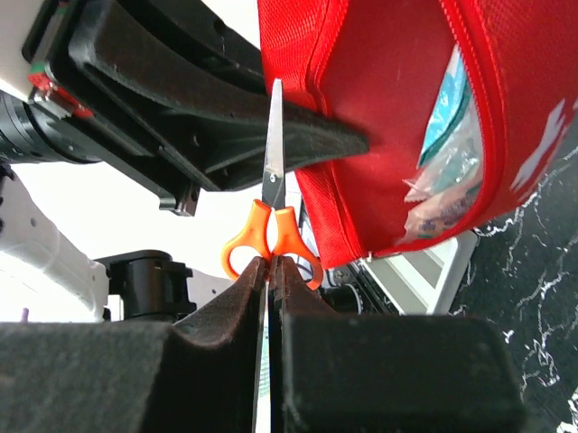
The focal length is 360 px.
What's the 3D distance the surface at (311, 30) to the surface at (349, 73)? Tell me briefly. Close to 2.6 centimeters.
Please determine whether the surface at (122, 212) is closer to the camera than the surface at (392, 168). No.
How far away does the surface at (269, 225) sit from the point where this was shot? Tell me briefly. I'd say 13.8 centimeters.
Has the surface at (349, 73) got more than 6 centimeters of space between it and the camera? Yes.
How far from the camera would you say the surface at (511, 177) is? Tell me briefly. Somewhere near 11.1 centimeters.
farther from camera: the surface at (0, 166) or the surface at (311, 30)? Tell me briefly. The surface at (0, 166), it's more distant.
